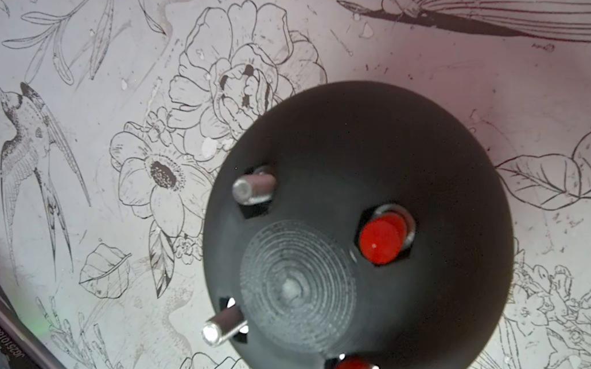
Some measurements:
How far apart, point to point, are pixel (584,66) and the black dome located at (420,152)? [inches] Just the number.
4.7

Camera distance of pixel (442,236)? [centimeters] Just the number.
10.1

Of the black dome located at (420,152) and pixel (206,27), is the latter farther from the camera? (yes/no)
Yes

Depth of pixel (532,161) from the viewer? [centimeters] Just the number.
17.8

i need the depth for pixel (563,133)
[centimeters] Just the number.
17.2

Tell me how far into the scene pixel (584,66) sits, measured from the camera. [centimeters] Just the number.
16.6

